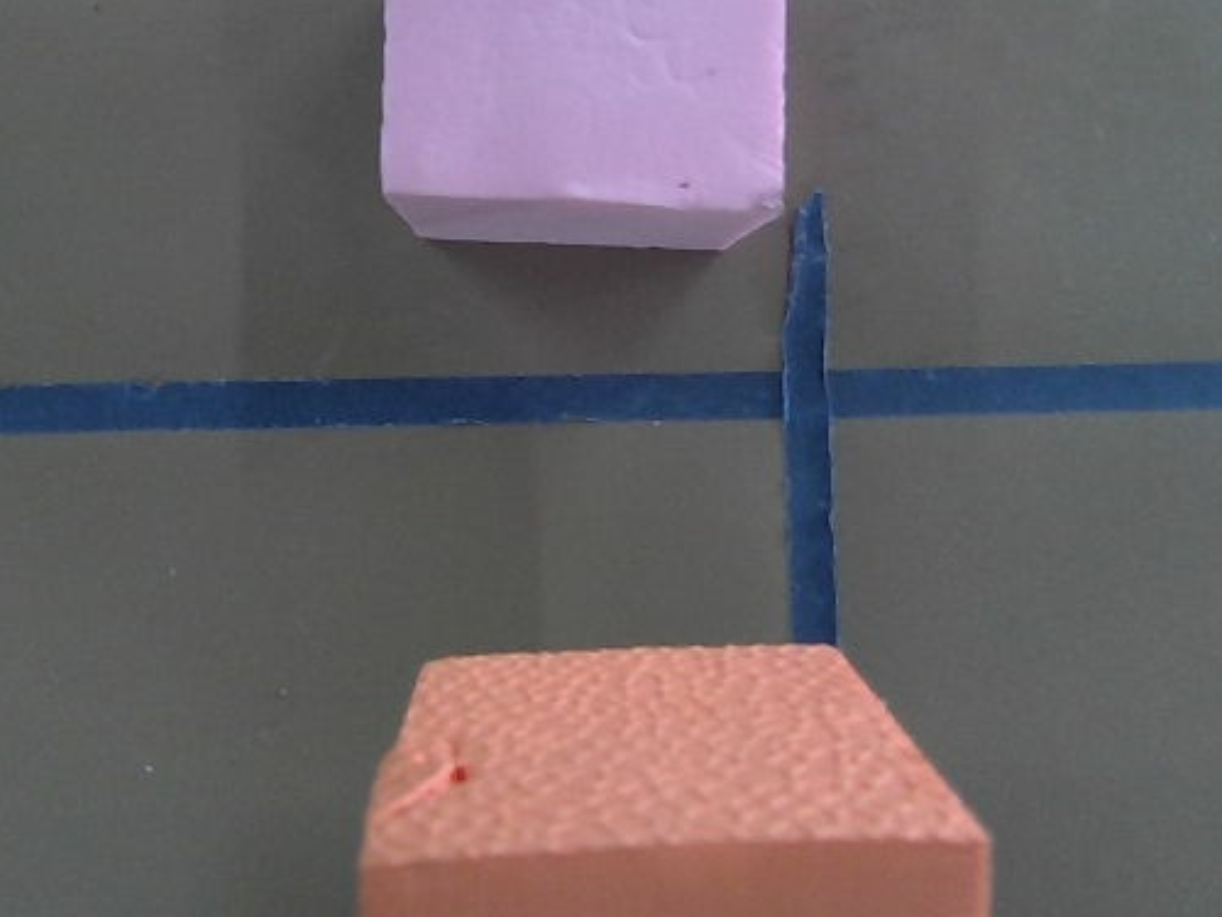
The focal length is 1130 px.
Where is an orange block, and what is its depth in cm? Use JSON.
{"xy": [624, 781], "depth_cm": 11.3}
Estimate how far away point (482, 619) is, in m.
0.229
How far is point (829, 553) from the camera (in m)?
0.232
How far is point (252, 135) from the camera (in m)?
0.230
